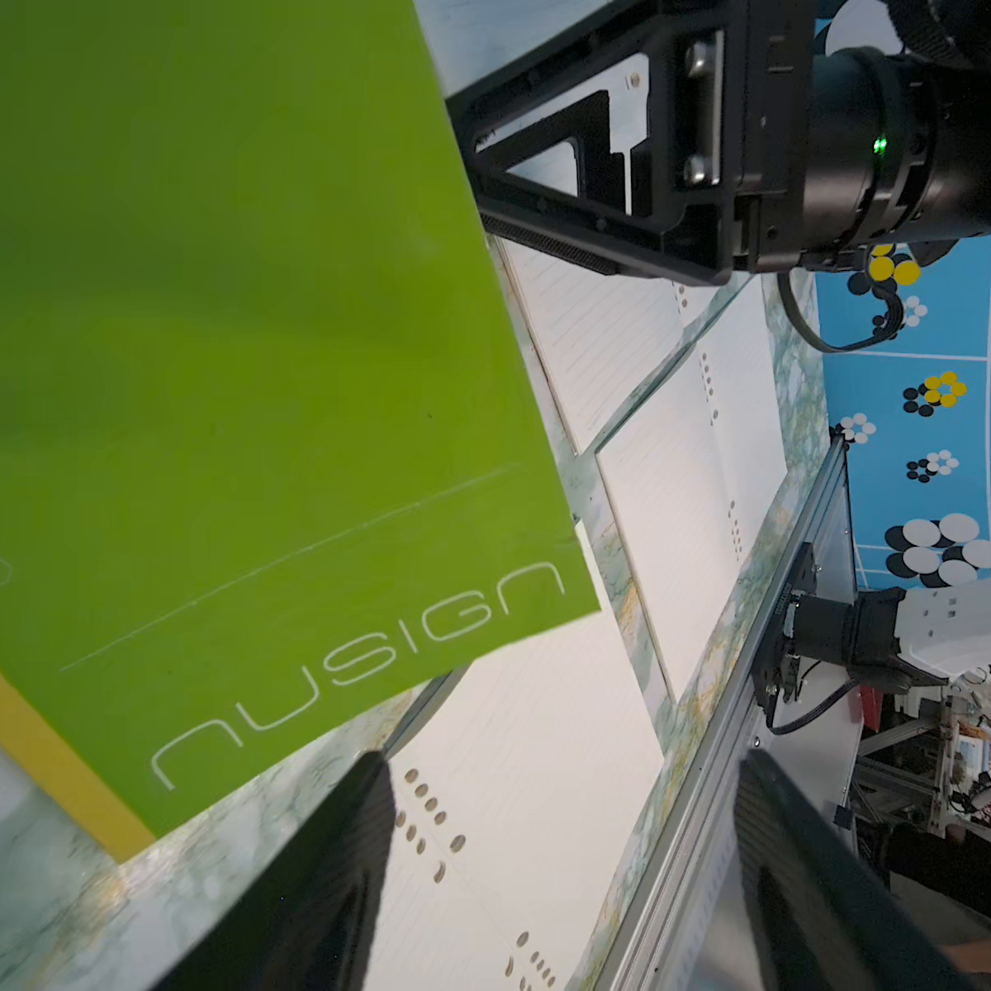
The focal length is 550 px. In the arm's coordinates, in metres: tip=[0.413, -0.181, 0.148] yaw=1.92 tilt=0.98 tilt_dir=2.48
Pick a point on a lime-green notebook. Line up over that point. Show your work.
Lime-green notebook: pixel (12, 462)
Spot straight below the gripper: (232, 636)
Gap right in the picture ≈ -0.051 m
Gap up in the picture ≈ 0.052 m
Picture right, in the arm's axes = (cos(yaw), sin(yaw)) = (cos(1.92), sin(1.92)) = (-0.342, 0.940)
Picture up, in the arm's axes = (-sin(yaw), cos(yaw)) = (-0.940, -0.342)
Move = gap right * picture right + gap up * picture up = -0.051 * (-0.342, 0.940) + 0.052 * (-0.940, -0.342) = (-0.031, -0.066) m
Goal = tip + move = (0.413, -0.181) + (-0.031, -0.066) = (0.382, -0.247) m
Distance to move = sqrt((-0.031)^2 + (-0.066)^2) = 0.073 m
Lined up to begin with (within 0.02 m)? 0.073 >= 0.02, so no
